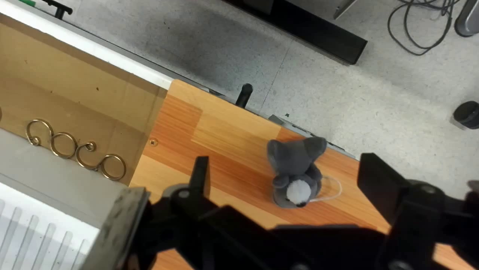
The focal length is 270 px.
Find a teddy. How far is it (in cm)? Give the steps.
Position in the image: (293, 156)
Endpoints: (296, 140), (301, 207)
Span in the image = sqrt((301 - 296)^2 + (207 - 140)^2) = 67 px
Real span ≈ 5.1 cm
Depth = focal length * real span / span in the image = 270 * 5.1 / 67 = 20.6 cm
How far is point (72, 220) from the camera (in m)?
0.266
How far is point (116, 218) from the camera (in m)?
0.098
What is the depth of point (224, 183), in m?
0.253
